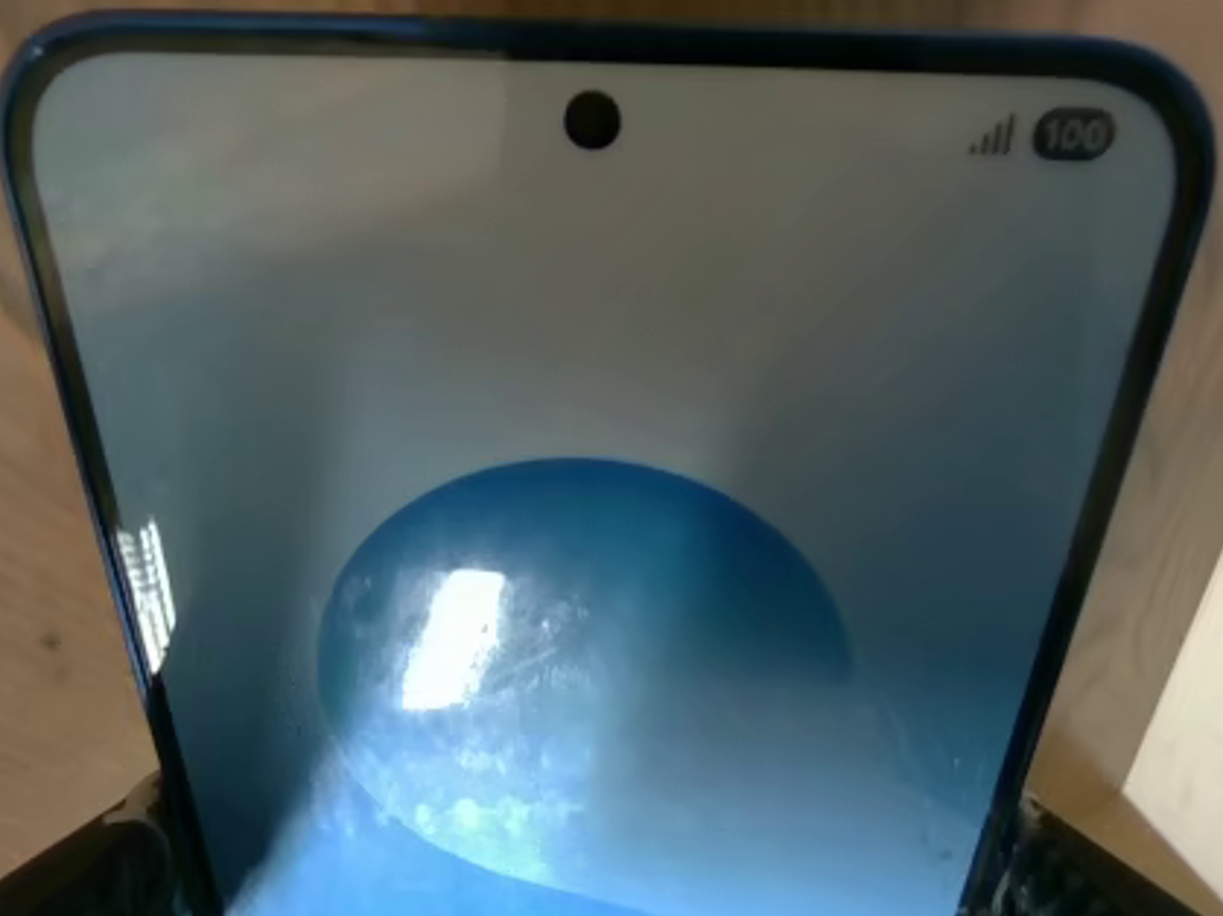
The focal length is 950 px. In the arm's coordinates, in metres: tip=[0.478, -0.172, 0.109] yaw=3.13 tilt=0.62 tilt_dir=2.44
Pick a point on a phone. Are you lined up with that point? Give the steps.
Phone: at (605, 339)
Spot straight below the gripper: (587, 849)
Error right in the picture ≈ 0.008 m
Error up in the picture ≈ 0.052 m
Picture right, in the arm's axes = (cos(yaw), sin(yaw)) = (cos(3.13), sin(3.13)) = (-1.000, 0.012)
Picture up, in the arm's axes = (-sin(yaw), cos(yaw)) = (-0.012, -1.000)
Move = error right * picture right + error up * picture up = 0.008 * (-1.000, 0.012) + 0.052 * (-0.012, -1.000) = (-0.009, -0.052) m
Target = tip + move = (0.478, -0.172) + (-0.009, -0.052) = (0.469, -0.224) m
Length of the move = sqrt((-0.009)^2 + (-0.052)^2) = 0.053 m
Lined up (within 0.02 m)? 0.053 >= 0.02, so no
